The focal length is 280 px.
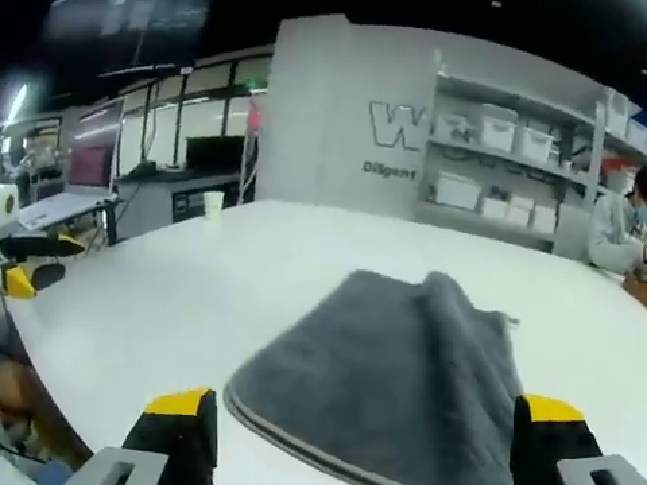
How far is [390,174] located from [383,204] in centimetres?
31.0

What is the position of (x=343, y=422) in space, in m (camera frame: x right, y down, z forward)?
(0.013, 0.156, 0.213)

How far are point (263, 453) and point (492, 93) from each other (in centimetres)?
262.9

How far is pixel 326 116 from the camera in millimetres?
2645

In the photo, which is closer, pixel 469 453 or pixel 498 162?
pixel 469 453

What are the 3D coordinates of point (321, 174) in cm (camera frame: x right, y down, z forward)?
(-2.8, -68.7, 282.6)

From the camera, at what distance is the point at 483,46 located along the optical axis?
2.065 m

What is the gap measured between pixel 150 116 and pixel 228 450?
217.30 inches

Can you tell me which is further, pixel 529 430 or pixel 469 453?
pixel 469 453

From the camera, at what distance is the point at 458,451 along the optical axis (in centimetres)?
16.5

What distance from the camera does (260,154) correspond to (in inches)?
111.51

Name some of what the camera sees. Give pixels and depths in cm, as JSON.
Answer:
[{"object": "towel", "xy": [388, 383], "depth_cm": 26.3}]

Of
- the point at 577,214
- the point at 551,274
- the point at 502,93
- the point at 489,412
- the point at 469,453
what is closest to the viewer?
the point at 469,453

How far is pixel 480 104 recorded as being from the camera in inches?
86.57

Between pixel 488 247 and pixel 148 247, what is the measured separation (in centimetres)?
109.3

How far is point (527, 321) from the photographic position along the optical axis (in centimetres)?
41.2

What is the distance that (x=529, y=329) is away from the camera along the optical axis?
1.265 ft

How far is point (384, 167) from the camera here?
2.723 meters
